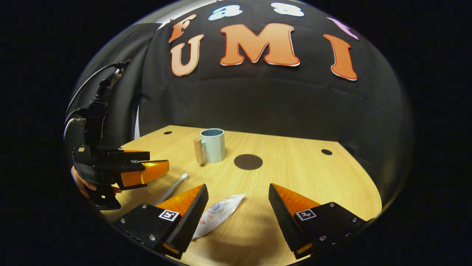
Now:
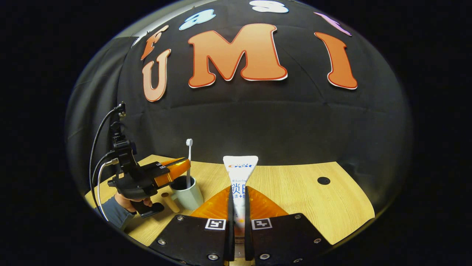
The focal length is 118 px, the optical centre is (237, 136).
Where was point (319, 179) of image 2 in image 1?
[323, 150]
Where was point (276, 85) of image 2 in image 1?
[290, 69]
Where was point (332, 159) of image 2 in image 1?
[334, 138]
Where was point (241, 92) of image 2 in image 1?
[263, 72]
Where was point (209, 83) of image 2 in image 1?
[238, 63]
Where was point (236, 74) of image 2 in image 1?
[260, 58]
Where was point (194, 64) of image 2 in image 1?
[226, 48]
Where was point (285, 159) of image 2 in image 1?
[294, 131]
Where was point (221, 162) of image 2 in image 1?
[238, 130]
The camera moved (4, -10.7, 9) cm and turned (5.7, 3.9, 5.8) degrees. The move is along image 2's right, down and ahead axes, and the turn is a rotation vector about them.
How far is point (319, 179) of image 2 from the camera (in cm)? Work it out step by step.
In image 1: (323, 150)
Lens distortion: too large to triangulate
Depth ≈ 32.6 cm
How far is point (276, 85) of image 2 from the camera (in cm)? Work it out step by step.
In image 1: (290, 69)
Lens distortion: too large to triangulate
Depth ≈ 33.6 cm
